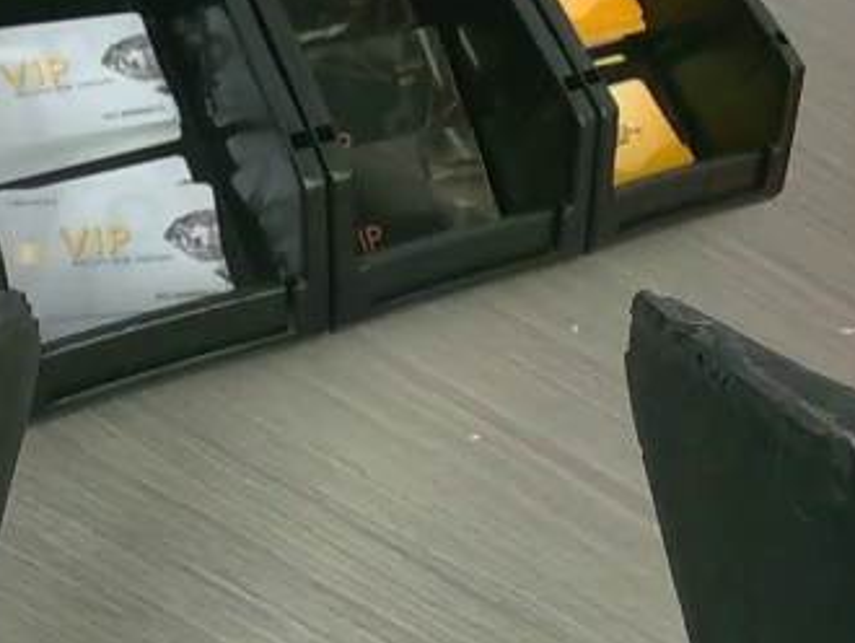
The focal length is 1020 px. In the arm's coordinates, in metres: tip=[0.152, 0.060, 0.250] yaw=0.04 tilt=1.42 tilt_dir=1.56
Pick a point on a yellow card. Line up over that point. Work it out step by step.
Yellow card: pixel (604, 14)
Spot straight below the gripper: (136, 587)
Offset right in the image ≈ 0.202 m
Offset up in the image ≈ 0.273 m
Image right, in the arm's axes = (cos(yaw), sin(yaw)) = (cos(0.04), sin(0.04)) = (0.999, 0.040)
Image up, in the arm's axes = (-sin(yaw), cos(yaw)) = (-0.040, 0.999)
Move = offset right * image right + offset up * image up = 0.202 * (0.999, 0.040) + 0.273 * (-0.040, 0.999) = (0.191, 0.281) m
New position = tip + move = (0.152, 0.060) + (0.191, 0.281) = (0.343, 0.341) m
Length of the move = sqrt(0.191^2 + 0.281^2) = 0.340 m
Lined up to begin with (within 0.02 m)? 0.340 >= 0.02, so no
